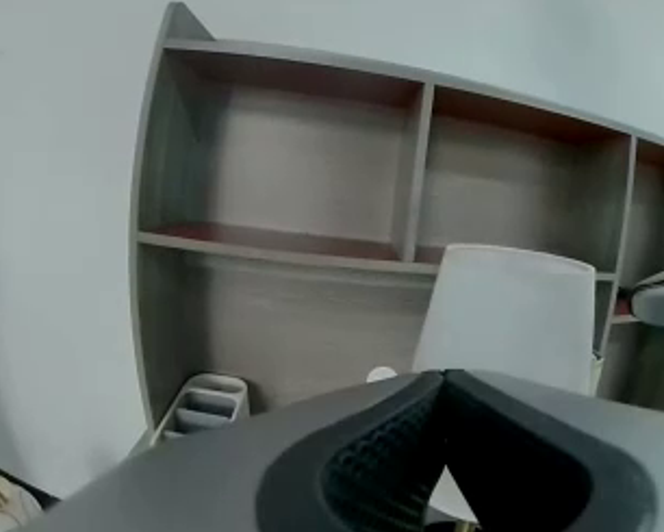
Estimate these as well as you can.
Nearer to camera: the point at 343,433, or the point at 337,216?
the point at 343,433
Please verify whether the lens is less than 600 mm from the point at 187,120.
yes
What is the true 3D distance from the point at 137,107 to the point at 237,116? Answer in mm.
about 175 mm
